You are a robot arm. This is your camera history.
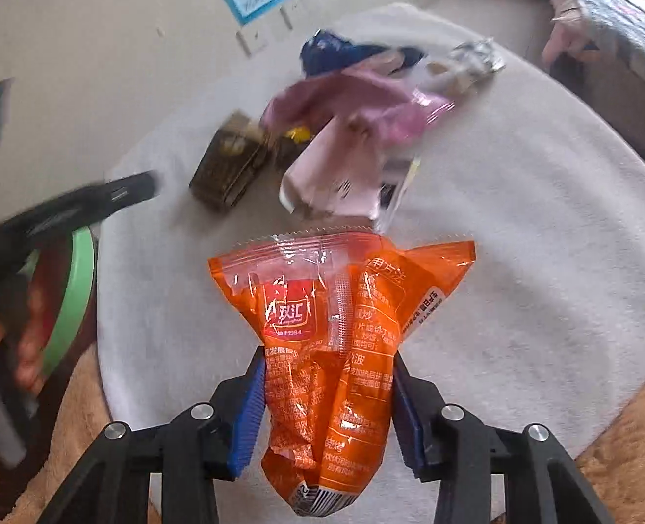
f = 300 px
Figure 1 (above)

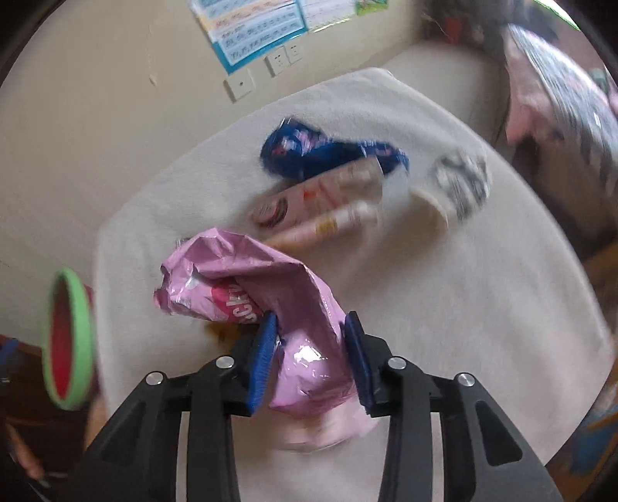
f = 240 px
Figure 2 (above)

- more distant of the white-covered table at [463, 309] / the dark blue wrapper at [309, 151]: the dark blue wrapper
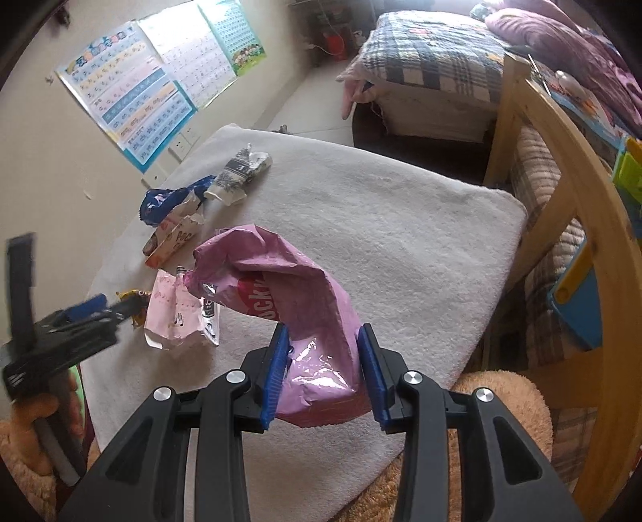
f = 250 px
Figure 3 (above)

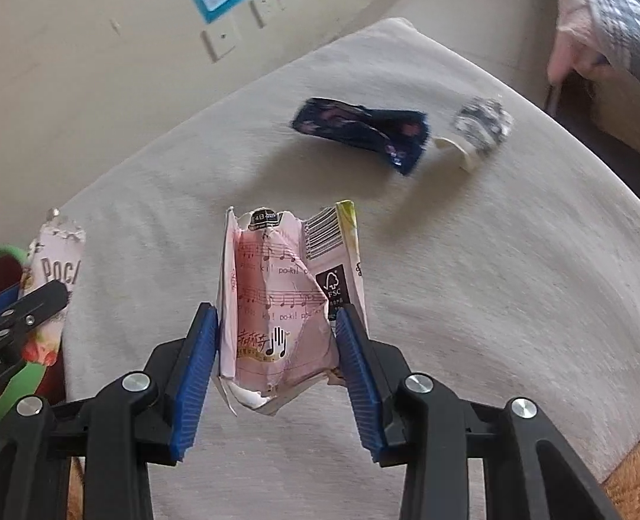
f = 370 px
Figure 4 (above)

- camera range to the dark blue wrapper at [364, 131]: 29.8 cm
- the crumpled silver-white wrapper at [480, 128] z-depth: 25.8 cm
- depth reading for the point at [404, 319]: 25.0 cm
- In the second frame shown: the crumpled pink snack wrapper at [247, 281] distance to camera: 12.1 cm
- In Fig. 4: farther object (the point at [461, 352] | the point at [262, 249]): the point at [461, 352]
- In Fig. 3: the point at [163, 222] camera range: 26.2 cm
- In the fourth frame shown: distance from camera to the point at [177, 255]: 31.3 cm
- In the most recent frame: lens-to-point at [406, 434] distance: 7.2 cm
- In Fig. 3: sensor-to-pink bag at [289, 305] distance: 11.9 cm
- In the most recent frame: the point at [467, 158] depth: 25.5 cm
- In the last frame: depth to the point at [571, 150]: 27.6 cm
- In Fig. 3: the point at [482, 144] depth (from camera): 36.3 cm
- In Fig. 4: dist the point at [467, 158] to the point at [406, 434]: 23.5 cm
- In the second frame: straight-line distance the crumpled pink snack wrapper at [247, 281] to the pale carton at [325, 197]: 8.1 cm
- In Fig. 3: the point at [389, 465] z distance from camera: 12.1 cm
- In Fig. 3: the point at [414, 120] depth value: 37.6 cm
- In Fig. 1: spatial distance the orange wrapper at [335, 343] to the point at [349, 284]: 2.3 cm
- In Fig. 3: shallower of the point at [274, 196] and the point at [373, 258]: the point at [373, 258]
